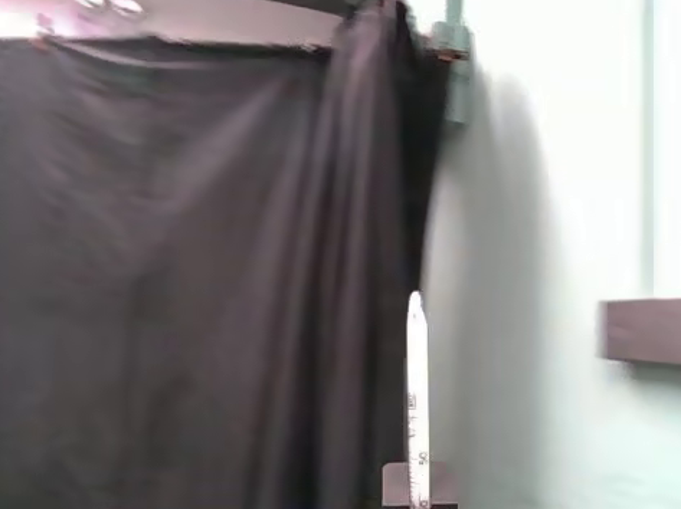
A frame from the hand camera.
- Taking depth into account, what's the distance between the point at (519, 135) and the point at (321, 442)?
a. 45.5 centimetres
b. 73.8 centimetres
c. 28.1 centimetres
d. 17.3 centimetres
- b
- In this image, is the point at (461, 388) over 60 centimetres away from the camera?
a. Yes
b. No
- a
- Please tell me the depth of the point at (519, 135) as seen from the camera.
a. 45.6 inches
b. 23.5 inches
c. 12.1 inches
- a
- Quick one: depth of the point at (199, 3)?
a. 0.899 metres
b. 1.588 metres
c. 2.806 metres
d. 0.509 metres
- c
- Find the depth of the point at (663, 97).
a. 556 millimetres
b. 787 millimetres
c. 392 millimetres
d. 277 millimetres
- b
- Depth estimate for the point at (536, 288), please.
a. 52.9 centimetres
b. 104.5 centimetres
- b
